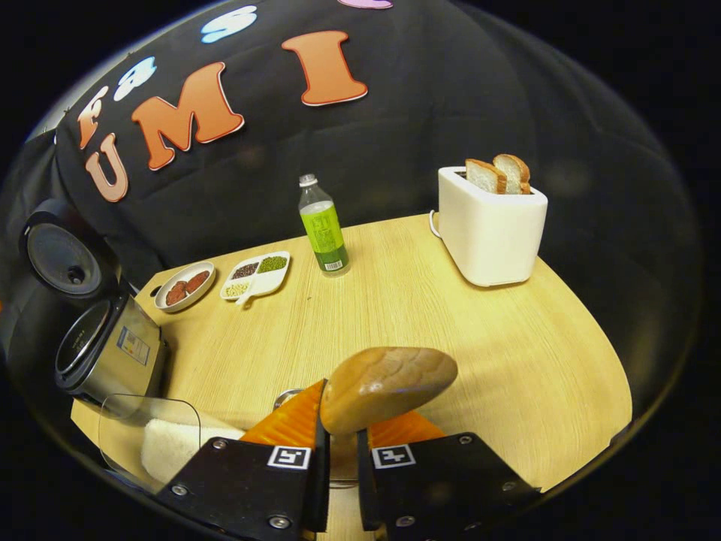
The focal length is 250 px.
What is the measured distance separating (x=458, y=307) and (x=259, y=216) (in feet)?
1.78

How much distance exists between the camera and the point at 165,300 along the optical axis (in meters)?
0.46

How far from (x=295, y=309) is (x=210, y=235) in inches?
18.38

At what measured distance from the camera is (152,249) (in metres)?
0.63

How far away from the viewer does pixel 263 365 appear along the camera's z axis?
0.28 m

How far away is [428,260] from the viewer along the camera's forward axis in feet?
1.35

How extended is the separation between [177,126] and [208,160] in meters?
0.17

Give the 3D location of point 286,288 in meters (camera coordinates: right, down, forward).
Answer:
(-0.134, 0.038, 0.423)

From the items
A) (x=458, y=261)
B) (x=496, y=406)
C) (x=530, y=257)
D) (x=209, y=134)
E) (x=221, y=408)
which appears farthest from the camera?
(x=209, y=134)

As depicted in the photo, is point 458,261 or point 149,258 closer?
point 458,261

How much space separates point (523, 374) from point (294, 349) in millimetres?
288

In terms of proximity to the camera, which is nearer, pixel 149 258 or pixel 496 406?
pixel 496 406

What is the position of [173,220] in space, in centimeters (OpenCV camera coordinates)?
(-57.9, -18.4, 56.8)

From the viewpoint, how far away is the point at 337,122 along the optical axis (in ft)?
1.47

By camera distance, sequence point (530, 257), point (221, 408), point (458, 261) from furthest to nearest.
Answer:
1. point (458, 261)
2. point (530, 257)
3. point (221, 408)

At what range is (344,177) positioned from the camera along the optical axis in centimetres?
54.0

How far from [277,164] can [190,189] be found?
0.28 metres

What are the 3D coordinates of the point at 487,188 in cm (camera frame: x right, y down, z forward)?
(16.7, -12.0, 26.4)

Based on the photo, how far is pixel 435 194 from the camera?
0.57 m

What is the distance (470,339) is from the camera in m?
0.26

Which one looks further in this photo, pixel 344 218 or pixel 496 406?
pixel 344 218

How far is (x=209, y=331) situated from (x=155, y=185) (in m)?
0.56

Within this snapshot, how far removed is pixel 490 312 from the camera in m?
0.28
